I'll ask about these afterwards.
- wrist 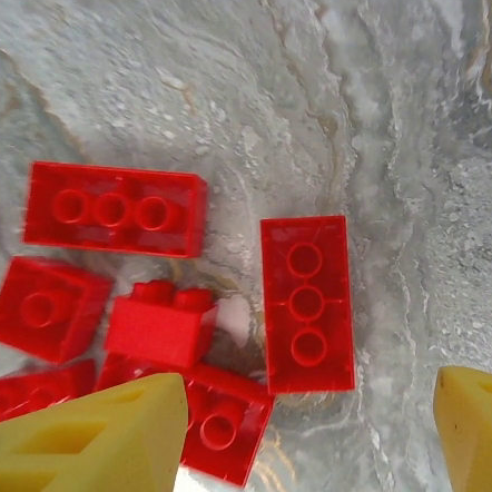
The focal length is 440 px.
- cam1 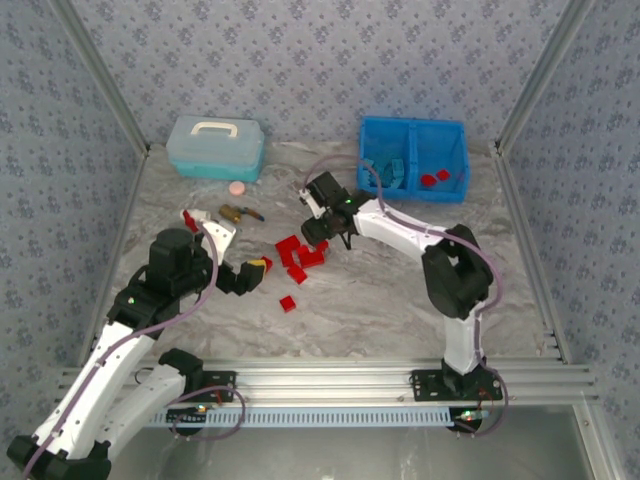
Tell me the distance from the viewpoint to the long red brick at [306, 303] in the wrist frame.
The depth is 16.1 centimeters.
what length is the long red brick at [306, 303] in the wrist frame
About 6.4 centimeters, I think.
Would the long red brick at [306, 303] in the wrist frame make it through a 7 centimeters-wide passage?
yep
